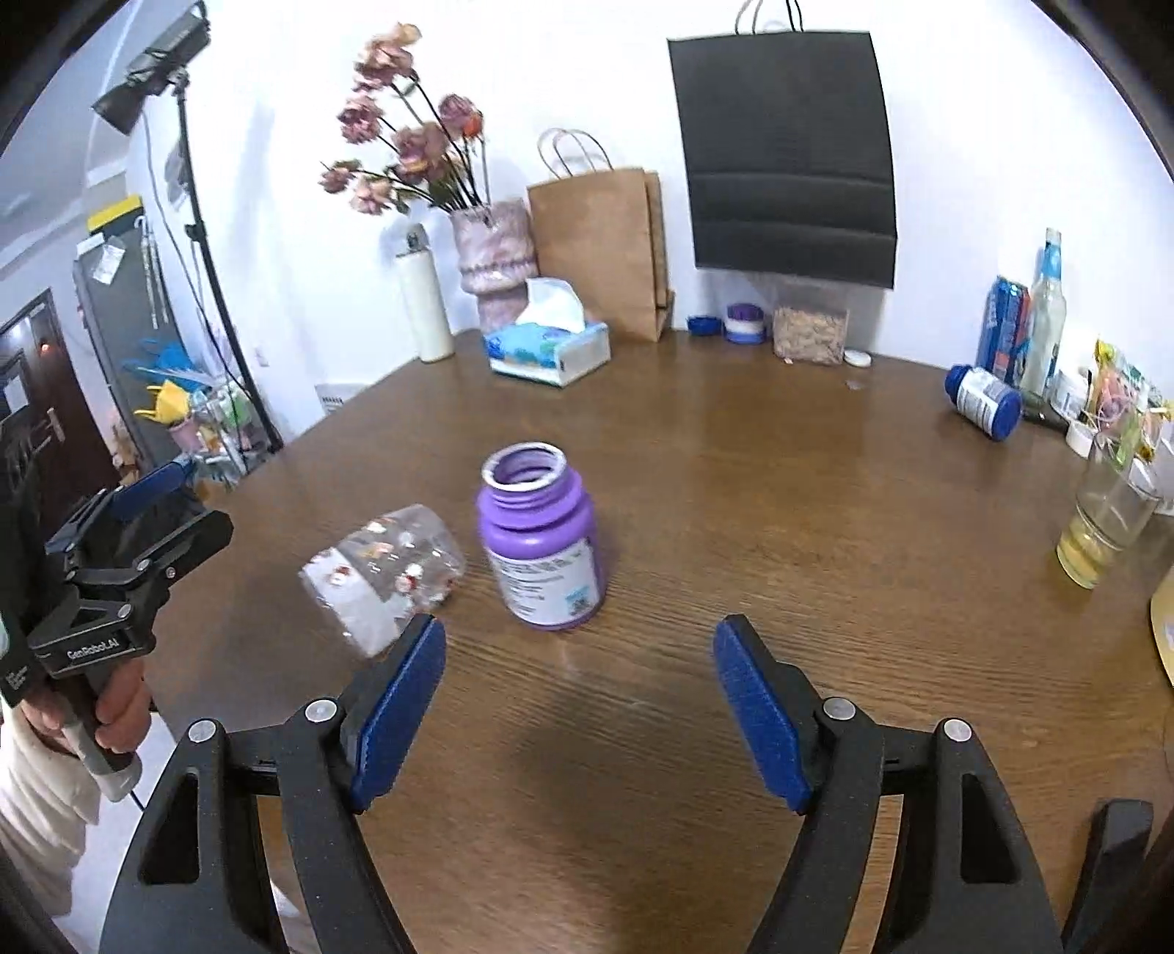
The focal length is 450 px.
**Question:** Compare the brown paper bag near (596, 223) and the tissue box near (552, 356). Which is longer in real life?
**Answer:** the brown paper bag

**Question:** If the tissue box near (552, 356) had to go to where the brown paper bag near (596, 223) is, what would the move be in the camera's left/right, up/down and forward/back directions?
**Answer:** right 57 millimetres, up 236 millimetres, forward 61 millimetres

